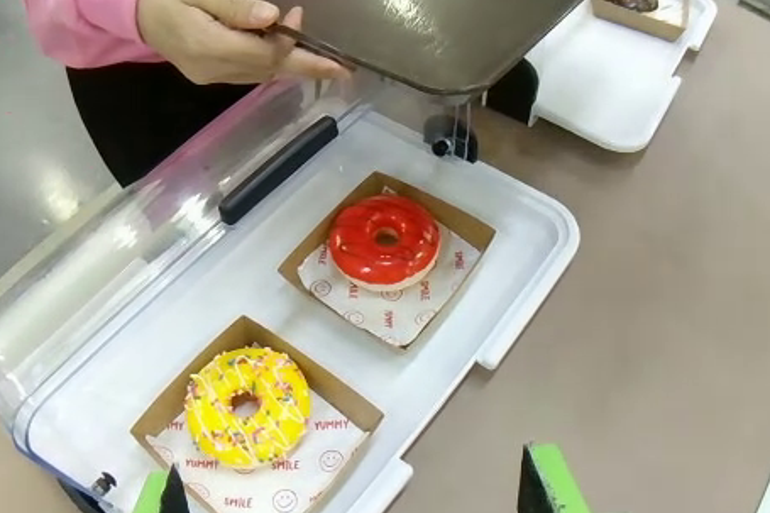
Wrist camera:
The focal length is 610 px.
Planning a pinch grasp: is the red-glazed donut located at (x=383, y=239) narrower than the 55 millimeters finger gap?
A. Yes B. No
B
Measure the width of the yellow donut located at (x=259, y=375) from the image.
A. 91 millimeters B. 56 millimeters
A
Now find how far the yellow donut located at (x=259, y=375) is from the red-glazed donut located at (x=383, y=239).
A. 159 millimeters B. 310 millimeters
A
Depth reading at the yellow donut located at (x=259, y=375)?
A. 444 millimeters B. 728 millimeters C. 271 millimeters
A
